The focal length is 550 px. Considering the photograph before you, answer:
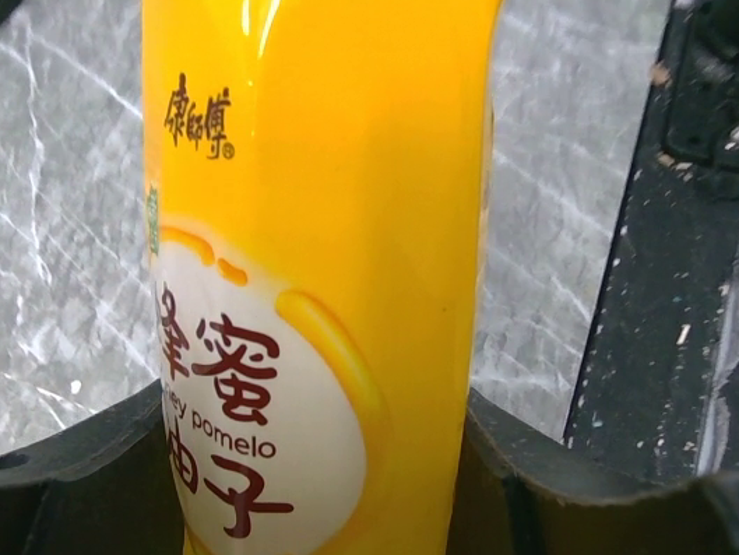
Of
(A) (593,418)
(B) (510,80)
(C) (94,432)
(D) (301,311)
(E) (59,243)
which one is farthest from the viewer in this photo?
(B) (510,80)

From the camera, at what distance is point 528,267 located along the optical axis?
1.026 feet

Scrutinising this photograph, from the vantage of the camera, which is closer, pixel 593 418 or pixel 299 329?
pixel 299 329

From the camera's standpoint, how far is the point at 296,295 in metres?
0.063

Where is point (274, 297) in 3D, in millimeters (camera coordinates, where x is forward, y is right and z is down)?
(63, -11, 2)

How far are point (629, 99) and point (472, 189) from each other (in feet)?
1.099

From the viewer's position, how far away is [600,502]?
1.77 inches

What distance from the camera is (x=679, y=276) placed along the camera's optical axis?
30.8 centimetres

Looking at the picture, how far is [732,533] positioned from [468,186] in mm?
44

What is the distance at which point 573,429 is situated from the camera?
0.281 meters

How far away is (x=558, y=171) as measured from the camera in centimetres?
33.4

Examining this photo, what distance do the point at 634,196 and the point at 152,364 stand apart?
0.959 feet

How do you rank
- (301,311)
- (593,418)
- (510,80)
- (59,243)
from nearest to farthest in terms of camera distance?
(301,311) → (593,418) → (59,243) → (510,80)

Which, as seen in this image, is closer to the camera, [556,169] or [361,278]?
[361,278]

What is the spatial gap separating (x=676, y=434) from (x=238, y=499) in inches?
10.70

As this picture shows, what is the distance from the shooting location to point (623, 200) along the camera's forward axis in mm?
328

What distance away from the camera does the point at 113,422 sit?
0.091m

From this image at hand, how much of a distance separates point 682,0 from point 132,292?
0.400m

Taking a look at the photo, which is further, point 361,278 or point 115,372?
point 115,372

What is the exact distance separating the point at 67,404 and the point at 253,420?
270 millimetres

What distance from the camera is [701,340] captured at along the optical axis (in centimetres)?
29.5

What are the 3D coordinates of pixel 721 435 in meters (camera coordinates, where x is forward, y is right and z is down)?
(0.276, 0.176, 0.079)

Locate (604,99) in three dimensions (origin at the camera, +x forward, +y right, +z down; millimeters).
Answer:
(352, 146, -111)
